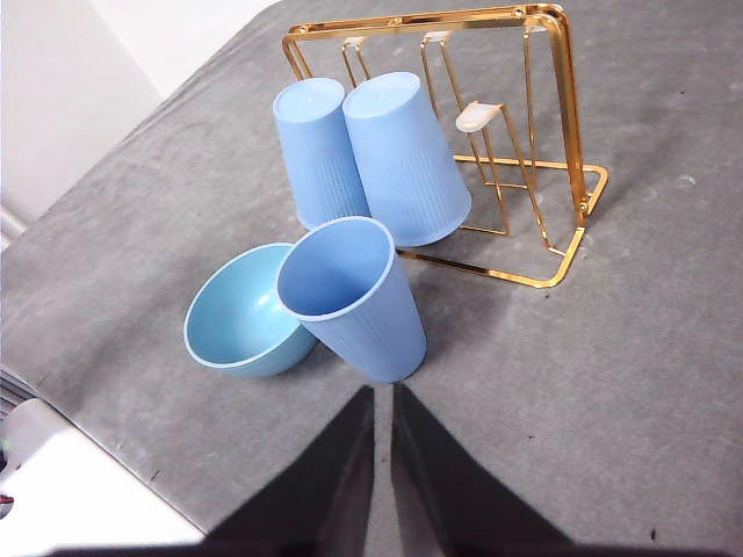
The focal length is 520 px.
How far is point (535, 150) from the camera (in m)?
0.483
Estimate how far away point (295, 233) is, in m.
0.543
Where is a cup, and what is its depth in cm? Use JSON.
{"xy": [341, 281], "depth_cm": 37.7}
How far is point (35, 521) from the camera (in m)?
0.432
